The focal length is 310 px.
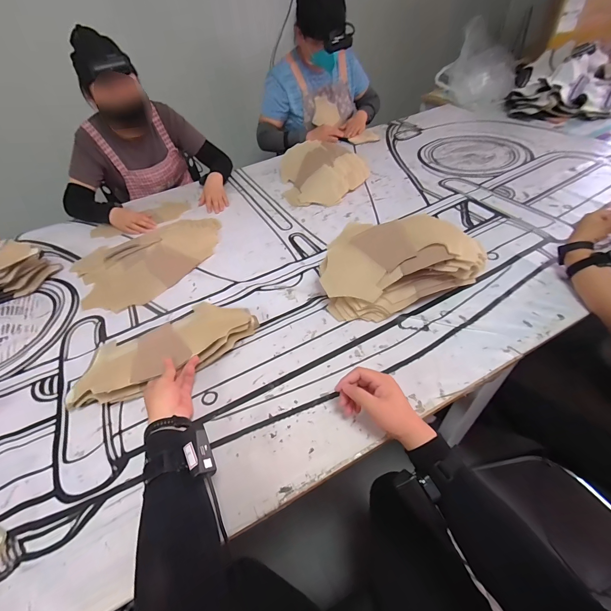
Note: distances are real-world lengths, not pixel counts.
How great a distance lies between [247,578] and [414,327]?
55.9cm

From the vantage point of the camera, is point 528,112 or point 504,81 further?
point 504,81

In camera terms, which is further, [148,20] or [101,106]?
[148,20]

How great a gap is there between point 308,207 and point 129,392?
701mm

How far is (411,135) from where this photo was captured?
1.19m

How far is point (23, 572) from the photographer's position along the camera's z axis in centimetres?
41.6

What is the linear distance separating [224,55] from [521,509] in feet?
7.69

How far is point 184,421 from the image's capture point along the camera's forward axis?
19.08 inches

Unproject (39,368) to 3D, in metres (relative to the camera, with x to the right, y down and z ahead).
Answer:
(-0.567, 0.138, 0.660)

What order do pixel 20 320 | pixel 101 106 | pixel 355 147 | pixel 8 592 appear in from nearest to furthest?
pixel 8 592, pixel 20 320, pixel 101 106, pixel 355 147

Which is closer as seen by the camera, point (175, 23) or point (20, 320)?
point (20, 320)

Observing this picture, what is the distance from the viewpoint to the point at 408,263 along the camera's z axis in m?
0.60

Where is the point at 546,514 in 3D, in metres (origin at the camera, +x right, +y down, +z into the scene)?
(0.660, 0.576, 0.823)

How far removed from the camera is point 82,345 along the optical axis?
69.7 centimetres

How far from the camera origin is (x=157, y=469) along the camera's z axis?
1.345ft

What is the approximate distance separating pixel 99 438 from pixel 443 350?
2.137ft

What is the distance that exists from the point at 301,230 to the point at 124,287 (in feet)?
1.62

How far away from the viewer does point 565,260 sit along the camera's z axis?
62.6cm

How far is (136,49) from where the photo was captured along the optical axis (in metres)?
1.39

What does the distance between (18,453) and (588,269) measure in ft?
3.56

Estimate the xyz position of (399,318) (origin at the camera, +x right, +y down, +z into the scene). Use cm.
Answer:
(20.0, 3.1, 65.6)

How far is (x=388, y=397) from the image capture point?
0.46 m

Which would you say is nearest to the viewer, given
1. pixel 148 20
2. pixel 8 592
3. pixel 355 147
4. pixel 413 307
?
pixel 8 592
